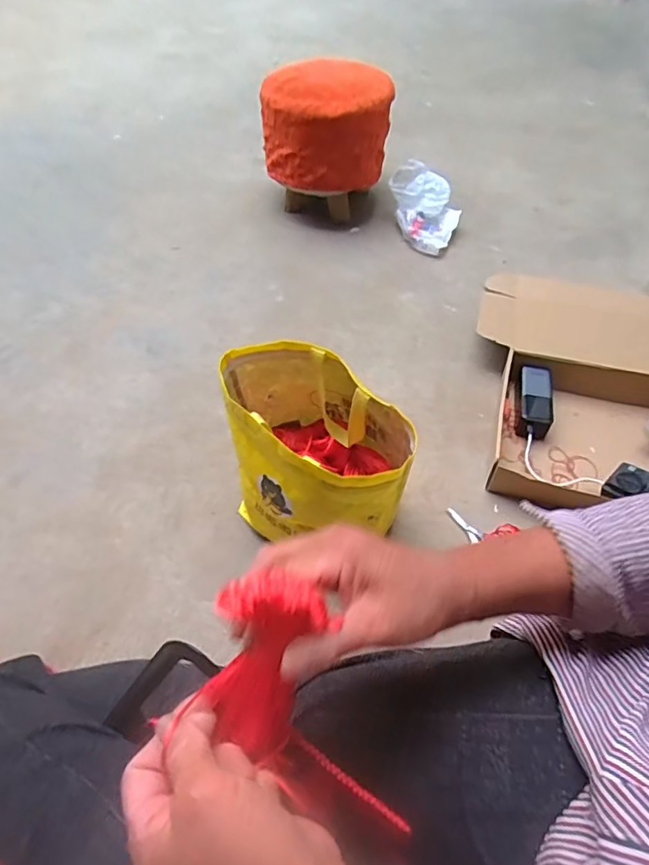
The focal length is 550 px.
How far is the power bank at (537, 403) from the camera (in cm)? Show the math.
Edges: (538, 366), (534, 440)
Actual size ≈ 13.2 cm
Size in the image = √((538 - 534)² + (440 - 366)²) = 74 px
Distance from the camera = focal length · actual size / size in the image = 550 · 13.2 / 74 = 98.1 cm
